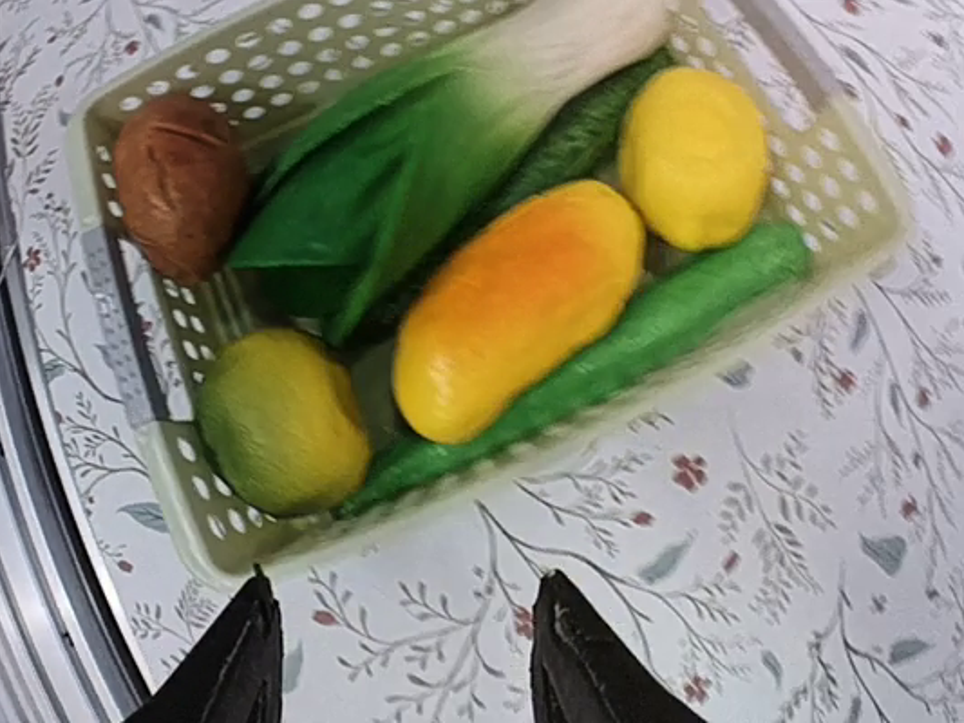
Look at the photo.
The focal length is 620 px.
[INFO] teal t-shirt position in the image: not in this picture
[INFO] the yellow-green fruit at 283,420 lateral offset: 1.5 inches to the left
